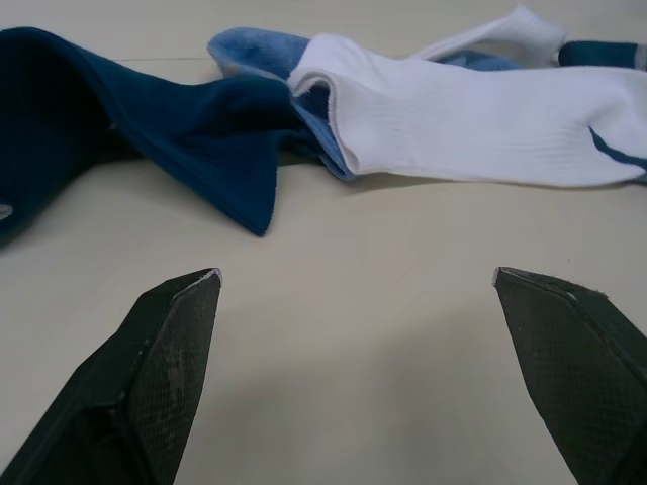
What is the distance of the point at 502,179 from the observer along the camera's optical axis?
0.204 meters

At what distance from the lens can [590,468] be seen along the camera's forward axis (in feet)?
0.215

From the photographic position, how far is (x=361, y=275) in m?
0.149

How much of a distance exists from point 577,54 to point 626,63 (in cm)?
3.2

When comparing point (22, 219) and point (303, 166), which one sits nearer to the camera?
point (22, 219)

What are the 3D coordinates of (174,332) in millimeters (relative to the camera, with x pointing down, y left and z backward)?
(16, 26, -70)

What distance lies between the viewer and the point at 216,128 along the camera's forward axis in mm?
173

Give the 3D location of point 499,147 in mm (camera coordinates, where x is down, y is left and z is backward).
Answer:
(-50, -93, -211)

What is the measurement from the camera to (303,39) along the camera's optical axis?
219mm

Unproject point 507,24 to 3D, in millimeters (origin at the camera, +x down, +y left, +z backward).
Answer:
(-130, -111, -239)

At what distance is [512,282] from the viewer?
9.2cm

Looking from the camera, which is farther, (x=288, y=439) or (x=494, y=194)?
(x=494, y=194)

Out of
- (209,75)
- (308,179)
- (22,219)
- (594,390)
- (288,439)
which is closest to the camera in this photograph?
(594,390)

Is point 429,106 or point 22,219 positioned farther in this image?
point 429,106

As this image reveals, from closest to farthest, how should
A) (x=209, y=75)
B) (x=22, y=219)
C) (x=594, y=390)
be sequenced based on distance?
1. (x=594, y=390)
2. (x=22, y=219)
3. (x=209, y=75)

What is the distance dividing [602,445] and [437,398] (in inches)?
2.16

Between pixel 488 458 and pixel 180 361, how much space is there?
0.078 meters

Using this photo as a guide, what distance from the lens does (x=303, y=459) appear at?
3.82 inches

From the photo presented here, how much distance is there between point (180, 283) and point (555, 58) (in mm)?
343

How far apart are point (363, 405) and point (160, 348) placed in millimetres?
70

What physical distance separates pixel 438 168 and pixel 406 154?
1.9 cm

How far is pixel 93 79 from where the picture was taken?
12.3 cm

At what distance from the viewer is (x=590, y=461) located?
0.066 metres
